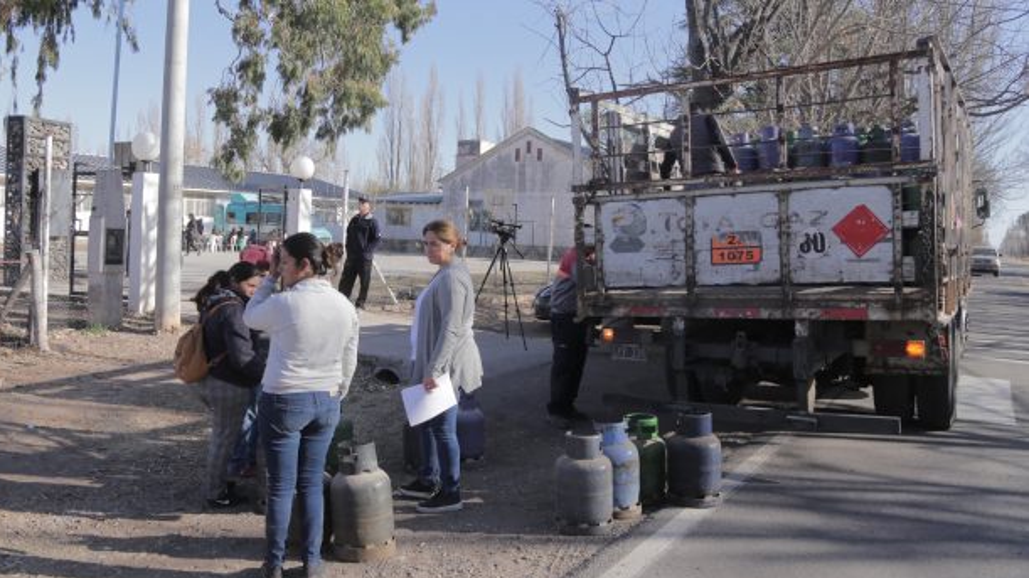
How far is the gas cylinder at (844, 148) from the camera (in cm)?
808.6
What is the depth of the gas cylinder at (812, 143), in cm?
836.7
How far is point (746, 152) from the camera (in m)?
8.648
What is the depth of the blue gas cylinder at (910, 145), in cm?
768.4
